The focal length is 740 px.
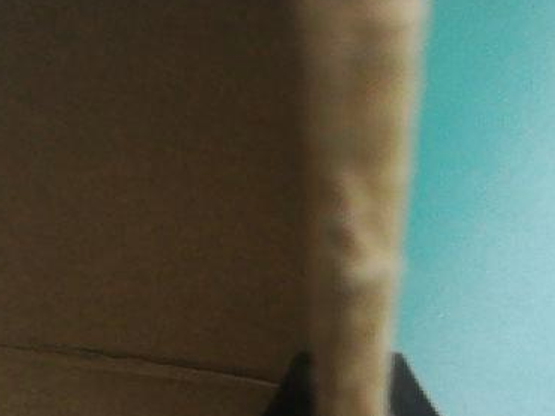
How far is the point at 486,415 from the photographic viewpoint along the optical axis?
219 millimetres

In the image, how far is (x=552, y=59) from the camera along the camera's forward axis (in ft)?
0.98

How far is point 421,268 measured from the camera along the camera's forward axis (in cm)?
24.9

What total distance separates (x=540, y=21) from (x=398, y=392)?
9.98 inches

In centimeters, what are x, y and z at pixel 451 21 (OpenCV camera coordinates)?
(7.5, -8.1, 31.5)

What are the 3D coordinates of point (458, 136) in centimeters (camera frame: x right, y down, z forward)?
(7.0, -2.7, 28.0)

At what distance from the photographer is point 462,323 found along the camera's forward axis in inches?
9.28

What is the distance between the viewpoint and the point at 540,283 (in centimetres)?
24.1

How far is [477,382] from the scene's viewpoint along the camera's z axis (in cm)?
22.5

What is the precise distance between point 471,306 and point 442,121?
8.0cm

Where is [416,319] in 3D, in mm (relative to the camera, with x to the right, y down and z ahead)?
(45, 36, 238)

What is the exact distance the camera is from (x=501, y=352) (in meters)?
0.23

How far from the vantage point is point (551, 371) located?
0.22 meters

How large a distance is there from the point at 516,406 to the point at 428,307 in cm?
4.1

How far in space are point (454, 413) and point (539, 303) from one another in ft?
0.16

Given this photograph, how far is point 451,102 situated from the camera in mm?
289

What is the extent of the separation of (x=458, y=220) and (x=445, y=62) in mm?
79
